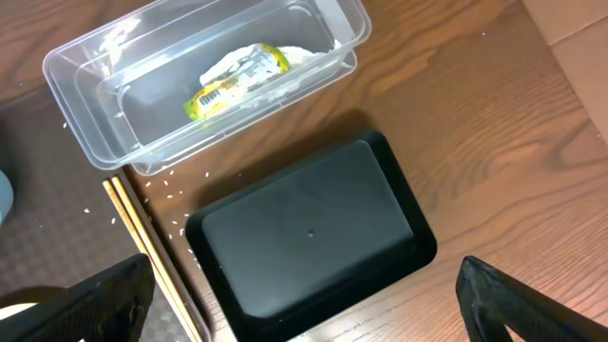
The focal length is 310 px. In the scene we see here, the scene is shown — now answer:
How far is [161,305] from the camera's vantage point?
38.9 cm

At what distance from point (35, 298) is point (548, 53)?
76.8cm

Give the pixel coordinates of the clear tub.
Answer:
[86, 90]

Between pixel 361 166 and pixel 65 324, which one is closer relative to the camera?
pixel 65 324

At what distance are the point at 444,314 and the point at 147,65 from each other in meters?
0.514

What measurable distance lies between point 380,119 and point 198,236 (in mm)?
286

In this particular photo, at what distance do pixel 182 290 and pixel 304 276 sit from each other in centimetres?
15.6

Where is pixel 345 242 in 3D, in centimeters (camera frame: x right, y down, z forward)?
(5.9, 9.7, 40.8)

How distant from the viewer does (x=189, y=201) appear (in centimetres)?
39.9

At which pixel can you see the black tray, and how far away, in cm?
(304, 233), 40.5 cm

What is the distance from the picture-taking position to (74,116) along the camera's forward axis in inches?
11.68

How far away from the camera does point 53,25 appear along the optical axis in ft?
1.309

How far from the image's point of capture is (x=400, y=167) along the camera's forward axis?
0.422m

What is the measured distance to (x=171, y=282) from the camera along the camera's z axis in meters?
0.388

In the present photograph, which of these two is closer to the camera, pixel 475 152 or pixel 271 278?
pixel 271 278

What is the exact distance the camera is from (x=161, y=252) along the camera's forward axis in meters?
0.390

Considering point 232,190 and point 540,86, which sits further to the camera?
point 540,86

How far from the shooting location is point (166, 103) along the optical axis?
0.401 meters

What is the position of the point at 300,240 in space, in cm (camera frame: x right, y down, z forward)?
(-0.1, 9.4, 40.4)

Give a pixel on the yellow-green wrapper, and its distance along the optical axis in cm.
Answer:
[233, 81], 37.3 cm
